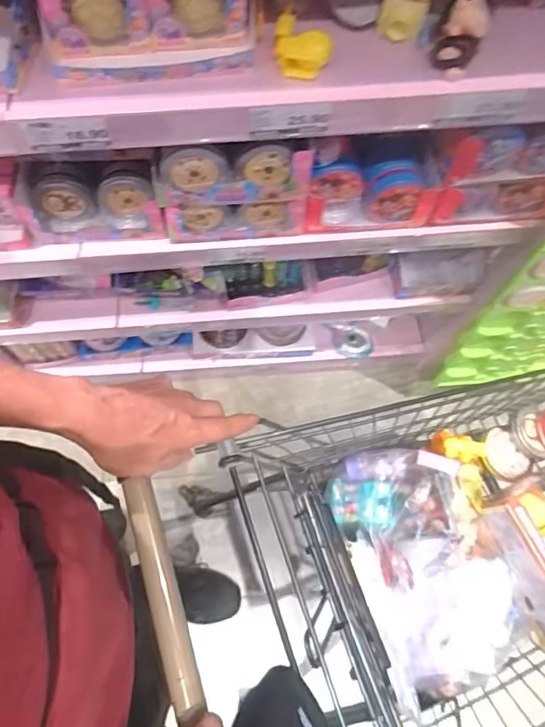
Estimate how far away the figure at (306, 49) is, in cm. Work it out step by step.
Endpoints: (290, 10), (290, 79)
True size ~ 7.7 cm
Size in pixels = 79 - 10 = 69 px
Focal length ~ 490 px
Distance = focal length * true size / size in pixels = 490 * 7.7 / 69 = 54.7 cm
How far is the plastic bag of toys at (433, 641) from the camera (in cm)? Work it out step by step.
Endpoints: (358, 538), (421, 723)
True size ~ 29.1 cm
Size in pixels = sqrt((421 - 358)**2 + (723 - 538)**2) = 195 px
Distance = focal length * true size / size in pixels = 490 * 29.1 / 195 = 73.1 cm
